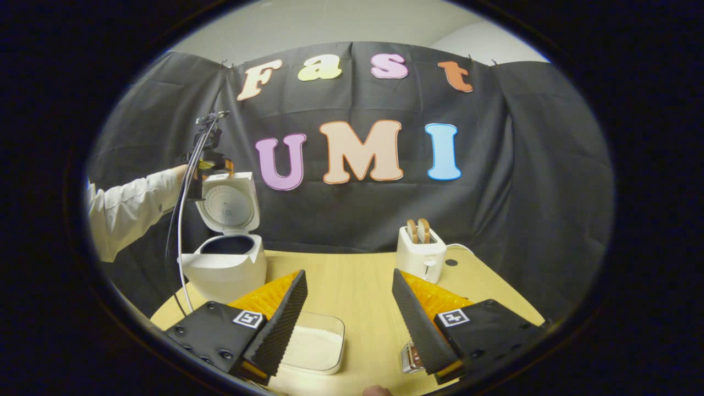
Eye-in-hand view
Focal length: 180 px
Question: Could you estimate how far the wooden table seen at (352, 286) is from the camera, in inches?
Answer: 20.4 inches from the camera.

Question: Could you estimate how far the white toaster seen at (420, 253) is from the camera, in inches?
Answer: 18.0 inches from the camera.

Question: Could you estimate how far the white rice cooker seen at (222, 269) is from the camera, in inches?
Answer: 11.5 inches from the camera.

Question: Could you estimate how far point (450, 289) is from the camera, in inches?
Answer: 17.7 inches from the camera.

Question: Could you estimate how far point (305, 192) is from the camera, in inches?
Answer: 32.2 inches from the camera.

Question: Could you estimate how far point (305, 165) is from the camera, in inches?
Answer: 31.0 inches from the camera.

